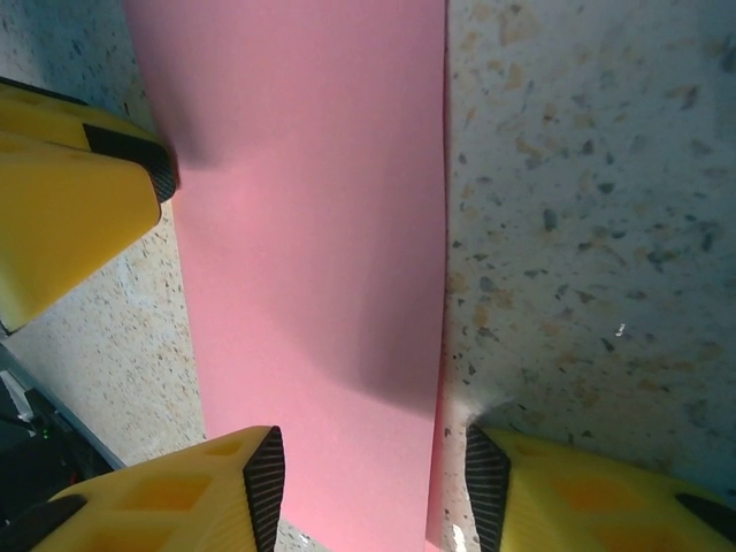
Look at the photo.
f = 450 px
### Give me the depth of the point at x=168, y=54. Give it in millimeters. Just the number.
112

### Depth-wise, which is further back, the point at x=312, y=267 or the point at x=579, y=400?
point at x=312, y=267

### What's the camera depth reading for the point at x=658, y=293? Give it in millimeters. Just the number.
61

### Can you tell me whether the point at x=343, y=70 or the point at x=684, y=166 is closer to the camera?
point at x=684, y=166

